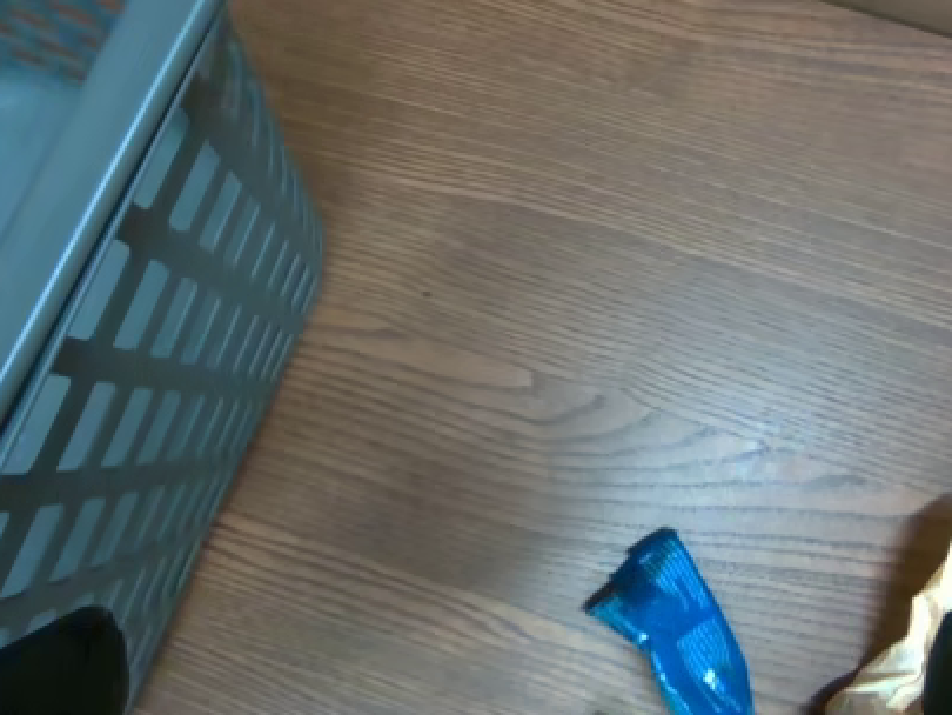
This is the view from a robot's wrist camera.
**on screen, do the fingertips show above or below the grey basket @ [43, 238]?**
below

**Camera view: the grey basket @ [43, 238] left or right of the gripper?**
left

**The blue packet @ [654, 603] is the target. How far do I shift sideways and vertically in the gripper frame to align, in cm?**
right 7 centimetres; down 19 centimetres

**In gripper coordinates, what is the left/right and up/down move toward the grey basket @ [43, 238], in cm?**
left 9 centimetres; up 3 centimetres

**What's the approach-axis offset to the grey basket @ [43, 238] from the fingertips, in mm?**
71 millimetres

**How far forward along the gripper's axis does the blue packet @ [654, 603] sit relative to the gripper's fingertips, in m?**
0.22 metres

